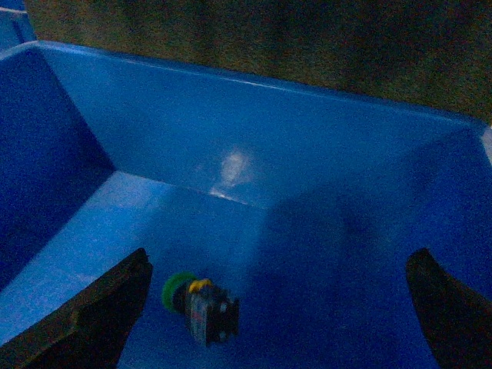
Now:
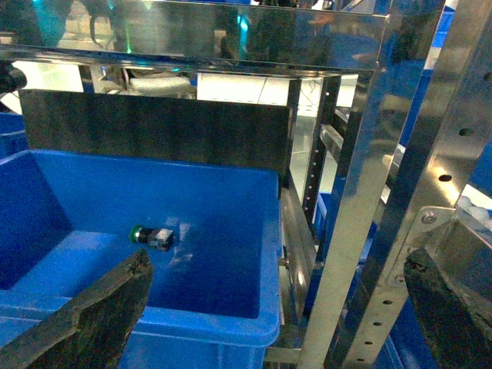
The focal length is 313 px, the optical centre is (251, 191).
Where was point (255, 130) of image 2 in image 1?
[470, 22]
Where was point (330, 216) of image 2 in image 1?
out of view
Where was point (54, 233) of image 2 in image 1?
[89, 172]
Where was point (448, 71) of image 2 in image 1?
out of view
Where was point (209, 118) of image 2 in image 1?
out of view
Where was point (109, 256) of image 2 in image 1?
[162, 223]
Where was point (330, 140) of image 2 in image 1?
out of view
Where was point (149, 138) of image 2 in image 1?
[231, 31]
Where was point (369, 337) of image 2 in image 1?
out of view
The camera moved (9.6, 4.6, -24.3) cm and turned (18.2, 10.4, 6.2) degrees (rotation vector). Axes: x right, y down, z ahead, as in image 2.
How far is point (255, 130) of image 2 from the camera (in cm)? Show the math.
In image 1: (470, 22)
Lens distortion: small
Corrected for the turn = (470, 22) rotated by (-18.2, -10.4, -6.2) degrees = (366, 129)
Shift in x = 366 − 255 = 111 px
Pixels from centre = 366 − 251 = 115 px
Depth = (focal length × move right − pixels from centre × move ahead) ÷ shift = (313 × 9.6 − 115 × (-24.3)) ÷ 111 = (3004.8 − (-2794.5)) ÷ 111 = 5799.3 ÷ 111 = 52.2 cm
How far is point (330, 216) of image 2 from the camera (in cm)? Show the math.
In image 1: out of view, so can't triangulate
Depth by eye ≈ 31.6 cm
